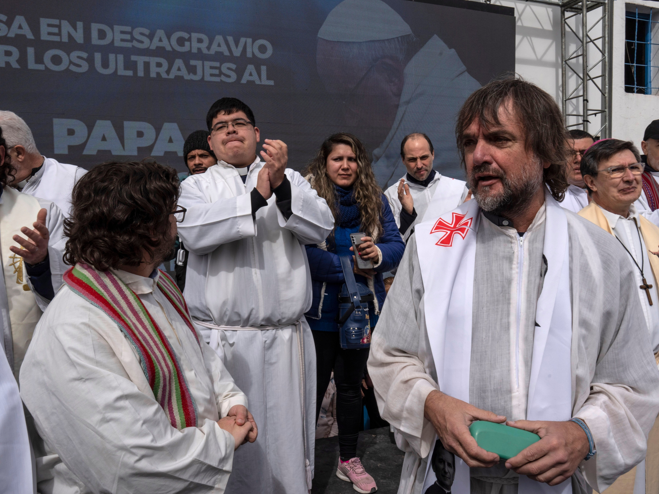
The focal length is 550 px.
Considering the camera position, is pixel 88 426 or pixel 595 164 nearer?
pixel 88 426

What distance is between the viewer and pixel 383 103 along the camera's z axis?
6.76 m

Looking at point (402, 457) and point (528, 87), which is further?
point (402, 457)

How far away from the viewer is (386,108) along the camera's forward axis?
22.2 ft

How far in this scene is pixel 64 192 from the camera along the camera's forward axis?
3.58 meters

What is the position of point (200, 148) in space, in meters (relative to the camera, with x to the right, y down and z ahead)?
(-1.07, -0.82, 4.57)

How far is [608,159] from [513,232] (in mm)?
1553

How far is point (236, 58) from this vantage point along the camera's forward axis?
5.93 metres

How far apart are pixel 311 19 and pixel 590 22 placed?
512cm

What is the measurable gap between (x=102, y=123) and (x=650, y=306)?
4981 millimetres

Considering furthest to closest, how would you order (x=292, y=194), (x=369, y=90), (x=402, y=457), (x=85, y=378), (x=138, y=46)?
1. (x=369, y=90)
2. (x=138, y=46)
3. (x=402, y=457)
4. (x=292, y=194)
5. (x=85, y=378)

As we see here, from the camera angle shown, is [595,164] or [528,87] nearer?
[528,87]

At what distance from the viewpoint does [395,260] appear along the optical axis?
3608mm

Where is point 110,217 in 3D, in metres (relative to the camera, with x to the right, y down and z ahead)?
(-0.64, -0.09, 1.62)

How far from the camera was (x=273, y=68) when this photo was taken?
241 inches

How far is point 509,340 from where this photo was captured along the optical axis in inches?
61.9

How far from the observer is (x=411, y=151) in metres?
4.69

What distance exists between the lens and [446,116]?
7104 millimetres

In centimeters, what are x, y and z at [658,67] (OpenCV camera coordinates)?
(571, -312, 927)

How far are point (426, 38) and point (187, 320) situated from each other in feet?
19.7

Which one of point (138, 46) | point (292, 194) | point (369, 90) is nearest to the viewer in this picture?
point (292, 194)

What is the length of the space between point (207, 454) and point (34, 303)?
1273mm

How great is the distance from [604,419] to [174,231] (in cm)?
139
